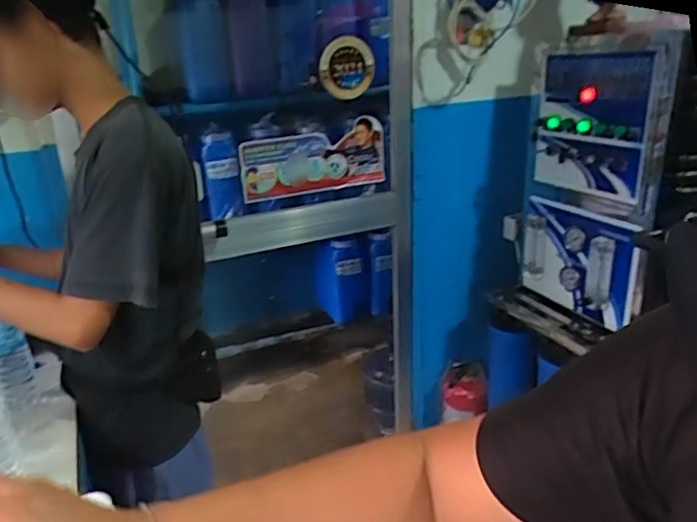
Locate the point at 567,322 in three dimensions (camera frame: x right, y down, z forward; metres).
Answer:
(0.570, 0.162, 1.544)

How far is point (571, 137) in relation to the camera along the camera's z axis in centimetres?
144.6

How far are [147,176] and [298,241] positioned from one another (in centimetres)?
71.1

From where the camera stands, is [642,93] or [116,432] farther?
[642,93]

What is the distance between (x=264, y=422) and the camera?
2.197 meters

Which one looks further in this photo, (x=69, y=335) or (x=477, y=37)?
(x=477, y=37)

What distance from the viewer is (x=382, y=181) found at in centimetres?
156.1

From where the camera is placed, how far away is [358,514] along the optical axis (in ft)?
1.311

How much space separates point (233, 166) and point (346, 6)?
2.812 ft

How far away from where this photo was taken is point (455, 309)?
1.886 meters

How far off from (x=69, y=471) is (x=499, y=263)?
50.00 inches

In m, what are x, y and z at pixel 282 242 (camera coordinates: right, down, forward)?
(-0.175, -0.049, 1.468)

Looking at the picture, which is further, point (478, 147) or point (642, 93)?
point (478, 147)

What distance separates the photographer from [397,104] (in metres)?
1.529

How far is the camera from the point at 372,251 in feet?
8.712

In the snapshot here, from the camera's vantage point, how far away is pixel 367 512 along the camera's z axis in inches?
15.84

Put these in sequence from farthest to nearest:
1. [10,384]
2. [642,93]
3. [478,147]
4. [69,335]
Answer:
[478,147] → [642,93] → [10,384] → [69,335]

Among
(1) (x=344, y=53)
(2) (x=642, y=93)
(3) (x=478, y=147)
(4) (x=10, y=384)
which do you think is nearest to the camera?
(4) (x=10, y=384)

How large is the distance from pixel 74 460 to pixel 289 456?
1.245m

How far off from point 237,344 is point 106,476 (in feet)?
5.310

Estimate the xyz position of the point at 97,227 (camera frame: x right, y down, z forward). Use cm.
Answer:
(-35.3, -4.7, 76.0)

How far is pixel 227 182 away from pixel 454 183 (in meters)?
0.970

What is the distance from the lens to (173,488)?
3.076 feet
